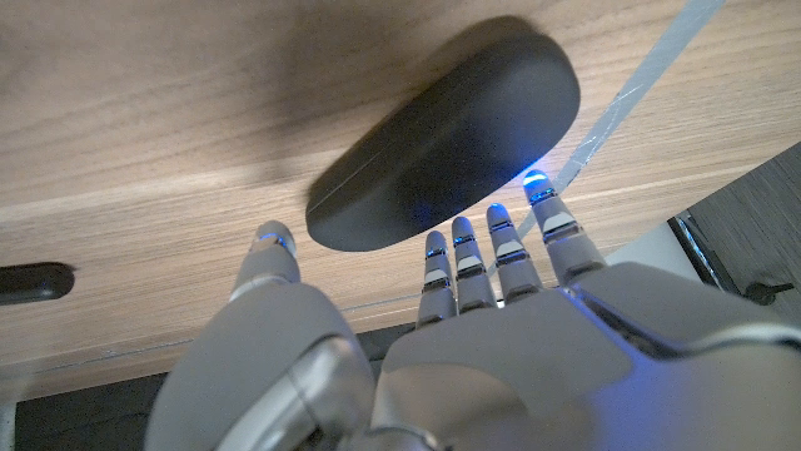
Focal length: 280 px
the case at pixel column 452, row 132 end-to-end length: 14.9 cm
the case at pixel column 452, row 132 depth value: 11.8 cm
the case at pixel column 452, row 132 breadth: 6.6 cm
